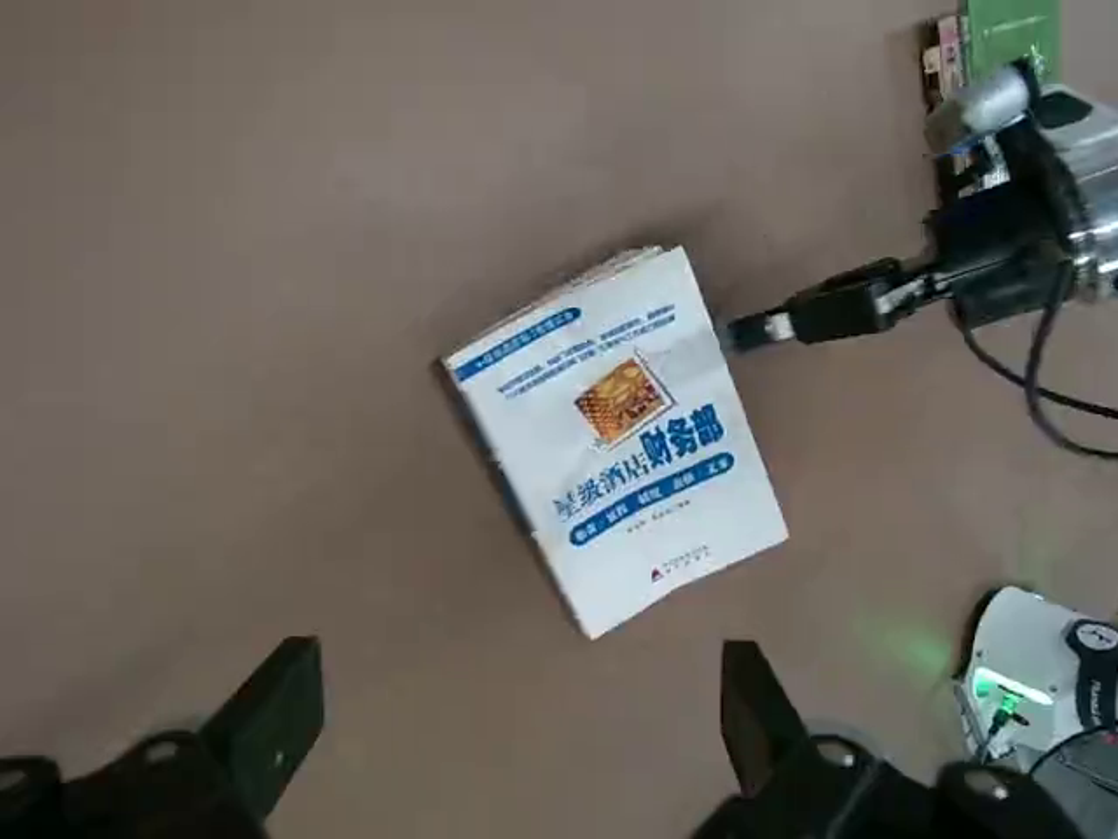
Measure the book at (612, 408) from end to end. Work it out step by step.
Actual size ≈ 23.5 cm
Edges: (555, 290), (696, 579)
Size in the image = √((696 − 555)² + (579 − 290)²) = 322 px
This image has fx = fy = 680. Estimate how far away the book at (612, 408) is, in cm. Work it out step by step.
Distance = focal length × actual size ÷ size in the image = 680 × 23.5 ÷ 322 = 49.6 cm
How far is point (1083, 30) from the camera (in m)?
0.75
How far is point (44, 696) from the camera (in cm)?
34.4
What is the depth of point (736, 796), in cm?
8.0
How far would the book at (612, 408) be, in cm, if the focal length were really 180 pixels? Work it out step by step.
Distance = focal length × actual size ÷ size in the image = 180 × 23.5 ÷ 322 = 13.1 cm
